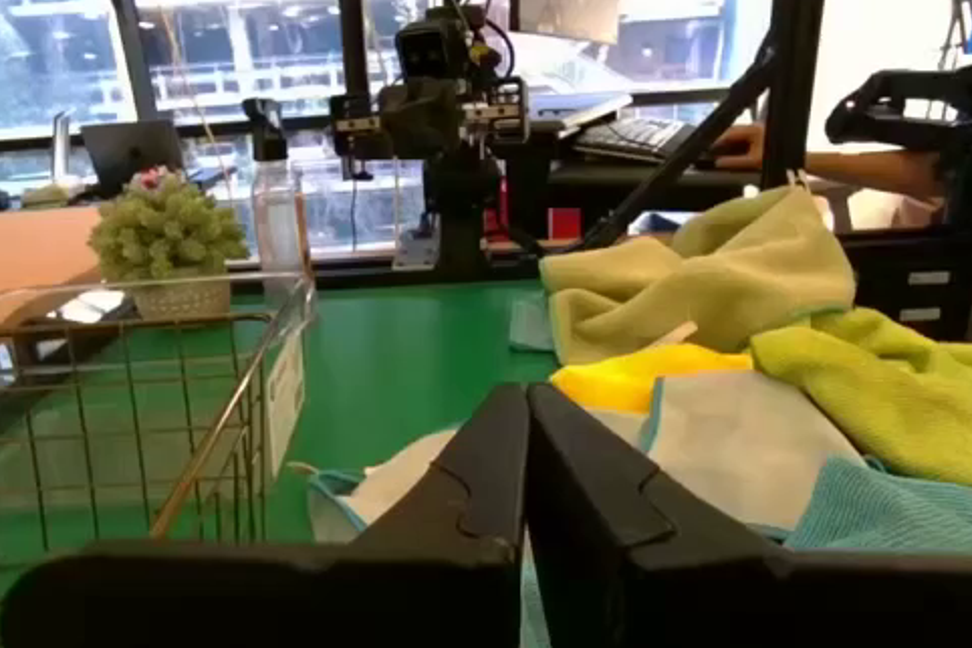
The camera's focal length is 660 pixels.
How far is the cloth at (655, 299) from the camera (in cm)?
48.2
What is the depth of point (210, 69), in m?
3.23
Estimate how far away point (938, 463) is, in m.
0.29
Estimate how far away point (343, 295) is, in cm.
74.2
